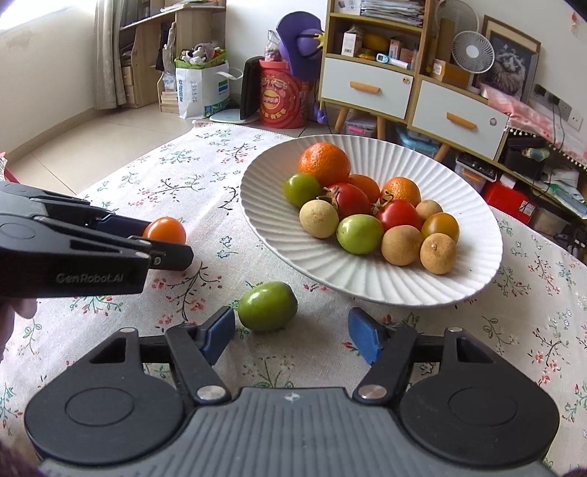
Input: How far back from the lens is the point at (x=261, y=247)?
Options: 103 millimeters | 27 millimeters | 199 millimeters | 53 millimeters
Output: 199 millimeters
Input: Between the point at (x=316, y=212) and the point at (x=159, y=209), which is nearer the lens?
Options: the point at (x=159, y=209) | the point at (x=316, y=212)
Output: the point at (x=316, y=212)
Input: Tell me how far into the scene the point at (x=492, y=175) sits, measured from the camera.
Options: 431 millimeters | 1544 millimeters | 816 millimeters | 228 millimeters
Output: 816 millimeters
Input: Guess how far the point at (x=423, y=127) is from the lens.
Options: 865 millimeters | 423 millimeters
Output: 865 millimeters
